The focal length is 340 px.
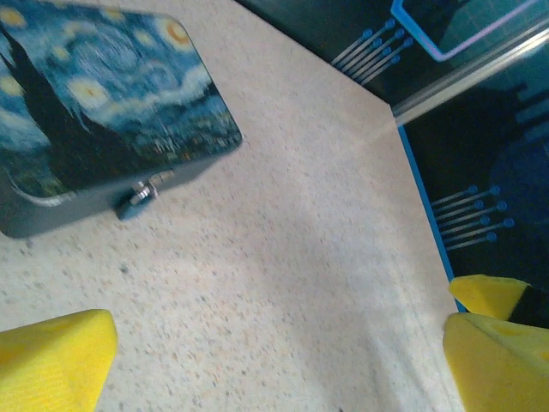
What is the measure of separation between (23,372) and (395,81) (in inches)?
33.66

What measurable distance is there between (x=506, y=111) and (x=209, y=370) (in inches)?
30.72

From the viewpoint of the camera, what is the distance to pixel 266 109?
465 millimetres

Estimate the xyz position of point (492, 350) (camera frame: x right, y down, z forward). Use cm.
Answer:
(4.8, 3.2, 7.3)

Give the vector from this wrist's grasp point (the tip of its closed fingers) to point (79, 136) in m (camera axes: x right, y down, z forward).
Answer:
(-0.115, -0.074, 0.100)

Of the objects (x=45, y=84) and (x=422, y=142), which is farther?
(x=422, y=142)

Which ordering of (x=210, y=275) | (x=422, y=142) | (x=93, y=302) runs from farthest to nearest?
1. (x=422, y=142)
2. (x=210, y=275)
3. (x=93, y=302)

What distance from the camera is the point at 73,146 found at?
0.19 m

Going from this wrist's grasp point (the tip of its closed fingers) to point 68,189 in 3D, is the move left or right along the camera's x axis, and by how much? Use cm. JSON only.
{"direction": "left", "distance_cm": 11.3}

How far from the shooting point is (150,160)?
0.22 m

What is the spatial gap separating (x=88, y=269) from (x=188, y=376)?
0.366ft

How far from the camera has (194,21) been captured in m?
0.43

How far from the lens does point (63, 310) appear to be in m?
0.22

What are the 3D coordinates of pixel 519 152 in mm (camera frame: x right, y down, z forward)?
(505, -110, 681)

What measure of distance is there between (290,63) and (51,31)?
0.42 meters

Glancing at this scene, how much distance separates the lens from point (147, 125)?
0.748 ft

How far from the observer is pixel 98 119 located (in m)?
0.20

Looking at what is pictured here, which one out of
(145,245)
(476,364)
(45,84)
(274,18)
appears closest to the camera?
(476,364)

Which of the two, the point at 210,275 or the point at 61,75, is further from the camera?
the point at 210,275

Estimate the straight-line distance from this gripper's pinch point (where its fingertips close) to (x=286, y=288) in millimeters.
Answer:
278

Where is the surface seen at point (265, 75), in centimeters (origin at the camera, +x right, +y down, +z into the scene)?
(-1.3, -19.4, 49.6)

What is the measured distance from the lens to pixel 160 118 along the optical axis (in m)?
0.24

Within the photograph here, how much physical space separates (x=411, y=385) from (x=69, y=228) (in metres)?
0.46

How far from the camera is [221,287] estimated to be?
1.018ft

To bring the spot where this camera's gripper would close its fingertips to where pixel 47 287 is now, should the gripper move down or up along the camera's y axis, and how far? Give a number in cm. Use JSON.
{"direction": "down", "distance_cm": 2.0}

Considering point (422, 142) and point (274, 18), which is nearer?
point (274, 18)

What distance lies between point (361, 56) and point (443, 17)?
0.528 feet
